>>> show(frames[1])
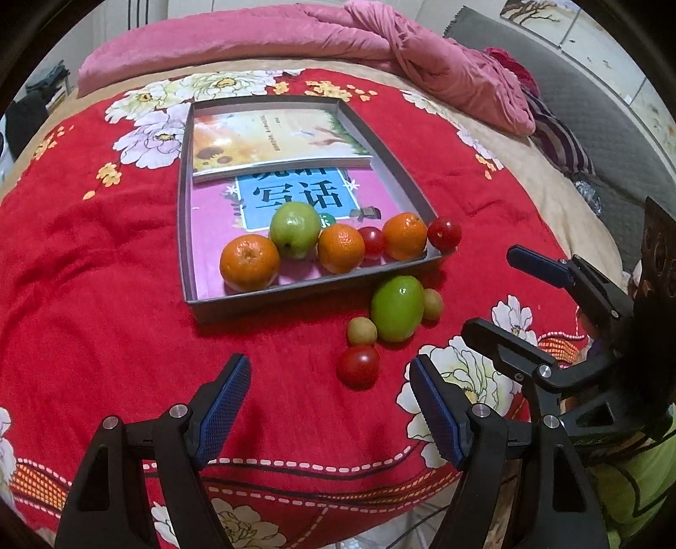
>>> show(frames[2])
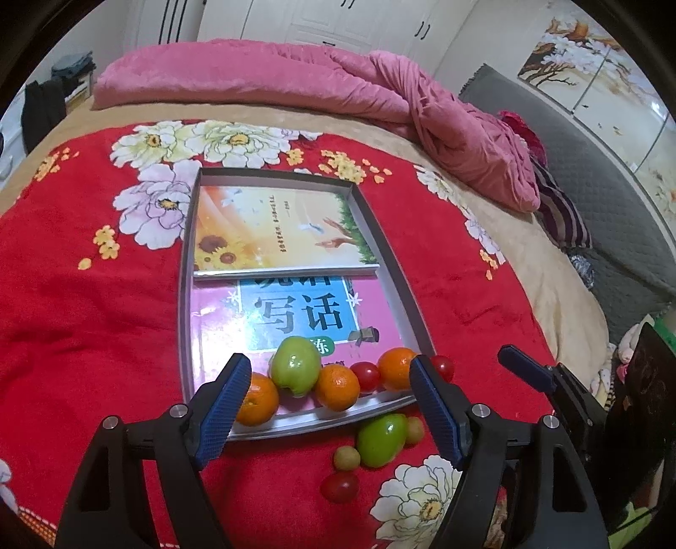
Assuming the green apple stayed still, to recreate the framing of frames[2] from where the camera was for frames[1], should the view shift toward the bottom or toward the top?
toward the top

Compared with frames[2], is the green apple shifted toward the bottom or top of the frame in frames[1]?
top

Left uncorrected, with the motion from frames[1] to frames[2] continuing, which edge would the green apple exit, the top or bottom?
bottom

